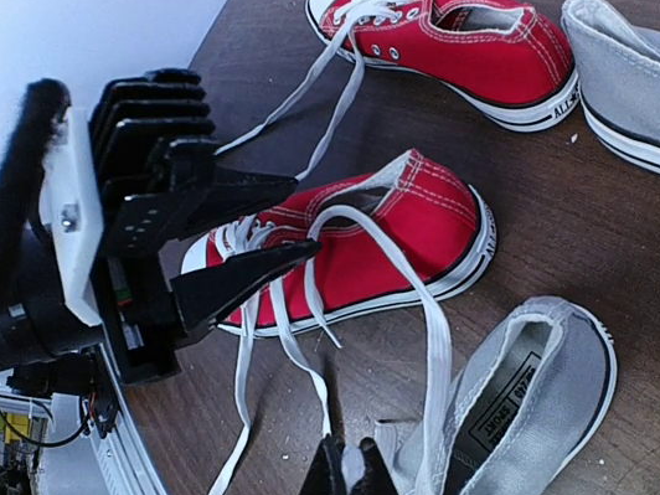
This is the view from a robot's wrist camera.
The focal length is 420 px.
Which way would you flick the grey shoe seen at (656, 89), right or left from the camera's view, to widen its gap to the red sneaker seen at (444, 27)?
right
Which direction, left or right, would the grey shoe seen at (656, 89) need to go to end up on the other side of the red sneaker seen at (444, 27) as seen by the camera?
left
